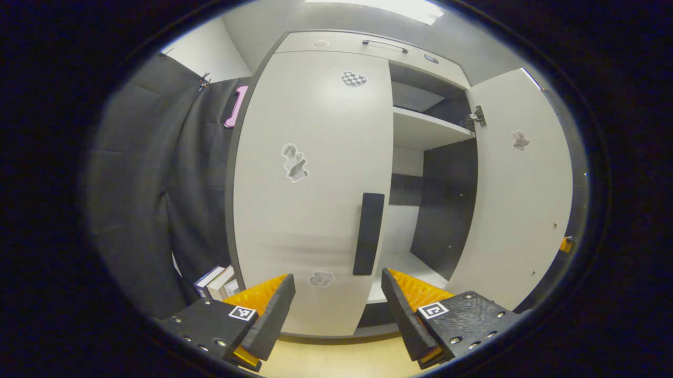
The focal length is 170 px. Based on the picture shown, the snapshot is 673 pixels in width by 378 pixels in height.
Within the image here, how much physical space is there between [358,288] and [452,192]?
0.368 meters

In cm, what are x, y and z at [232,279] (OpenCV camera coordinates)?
(-31.8, 31.0, 37.3)

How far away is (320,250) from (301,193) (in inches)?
4.06

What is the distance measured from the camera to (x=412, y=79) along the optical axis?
32.0 cm

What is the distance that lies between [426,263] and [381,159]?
0.457 meters

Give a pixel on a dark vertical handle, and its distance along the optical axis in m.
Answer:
[367, 233], 0.211 m

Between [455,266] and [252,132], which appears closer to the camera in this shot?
[252,132]

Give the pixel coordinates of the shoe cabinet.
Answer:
[367,46]

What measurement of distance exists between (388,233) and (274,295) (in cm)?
50.4

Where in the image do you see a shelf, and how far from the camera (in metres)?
(429, 128), 0.326 metres

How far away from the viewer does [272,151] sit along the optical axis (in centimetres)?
24.0

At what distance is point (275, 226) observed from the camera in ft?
0.787

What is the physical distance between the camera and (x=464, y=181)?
1.109 feet

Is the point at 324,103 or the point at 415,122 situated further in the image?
the point at 415,122

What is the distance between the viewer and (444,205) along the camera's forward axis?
0.418 metres

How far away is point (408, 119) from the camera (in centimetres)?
30.4

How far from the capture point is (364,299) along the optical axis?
9.82 inches

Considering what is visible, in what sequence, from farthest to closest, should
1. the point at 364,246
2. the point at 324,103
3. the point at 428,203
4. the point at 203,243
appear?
the point at 203,243
the point at 428,203
the point at 324,103
the point at 364,246

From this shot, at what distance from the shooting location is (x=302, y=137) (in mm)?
243

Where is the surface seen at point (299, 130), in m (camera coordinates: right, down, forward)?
(-0.057, -0.107, 0.243)
